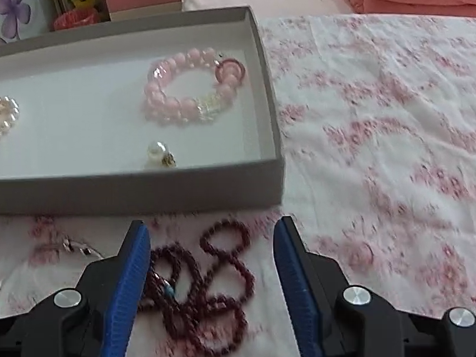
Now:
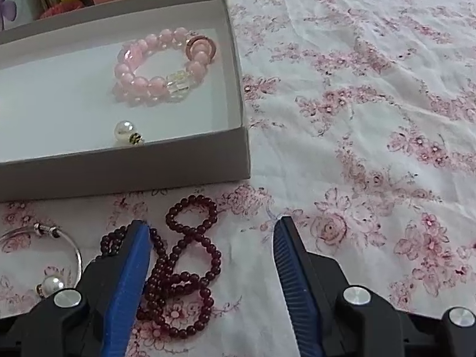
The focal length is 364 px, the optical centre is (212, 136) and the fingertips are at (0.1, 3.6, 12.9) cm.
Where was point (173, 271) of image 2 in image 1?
[208, 293]
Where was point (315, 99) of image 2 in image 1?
[342, 128]
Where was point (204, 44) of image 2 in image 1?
[234, 67]
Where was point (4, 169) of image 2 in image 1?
[31, 183]
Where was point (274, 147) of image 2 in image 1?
[304, 175]
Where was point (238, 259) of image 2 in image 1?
[269, 282]
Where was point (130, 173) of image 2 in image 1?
[162, 194]
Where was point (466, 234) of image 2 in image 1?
out of view
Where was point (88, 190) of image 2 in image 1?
[118, 209]
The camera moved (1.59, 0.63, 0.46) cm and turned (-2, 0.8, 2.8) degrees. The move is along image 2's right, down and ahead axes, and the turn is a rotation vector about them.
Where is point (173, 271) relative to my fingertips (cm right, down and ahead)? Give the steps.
In image 1: (208, 293)
Lens distortion: significant, but it mostly cancels in the depth
Corrected for the turn = (208, 293) rotated by (2, -0.8, -2.8) degrees = (210, 278)
Parallax in x = 210 - 173 = 37 px
Pixels from centre = 210 - 212 = -2 px
Depth = (focal length * move right - pixels from centre * move ahead) / parallax = (364 * 1.59 - (-2) * 0.46) / 37 = (578.76 - (-0.92)) / 37 = 579.68 / 37 = 15.7 cm
Right of the camera: about -1.8 cm
Down from the camera: about 6.1 cm
From the fingertips = (right, down, depth) - fingertips = (-1.8, 6.1, 15.7) - (0.1, 3.6, 12.9) = (-1.9, 2.5, 2.8) cm
Between the fingers? no
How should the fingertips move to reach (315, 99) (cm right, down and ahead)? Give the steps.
In image 1: (342, 128)
Lens distortion: too large to triangulate
Depth by eye: about 22.5 cm
Right of the camera: about 6.6 cm
Down from the camera: about -2.4 cm
From the fingertips = (right, down, depth) - fingertips = (6.6, -2.4, 22.5) - (0.1, 3.6, 12.9) = (6.5, -6.0, 9.6) cm
Between the fingers? no
